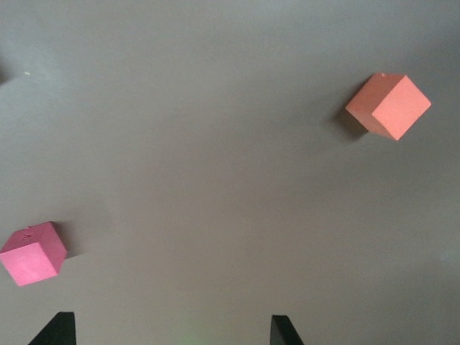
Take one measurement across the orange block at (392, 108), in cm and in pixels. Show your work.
Real span ≈ 8.4 cm
Opposite edges: (365, 83), (410, 126)
Apparent span = √((410 − 365)² + (126 − 83)²) = 62 px
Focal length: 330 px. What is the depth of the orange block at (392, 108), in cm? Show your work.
Distance from the camera = focal length × real span / apparent span = 330 × 8.4 / 62 = 44.7 cm
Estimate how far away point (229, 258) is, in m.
0.56
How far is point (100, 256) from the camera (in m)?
0.53
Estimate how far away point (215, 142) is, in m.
0.47
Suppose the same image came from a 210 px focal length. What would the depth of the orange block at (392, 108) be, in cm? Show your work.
Distance from the camera = focal length × real span / apparent span = 210 × 8.4 / 62 = 28.5 cm
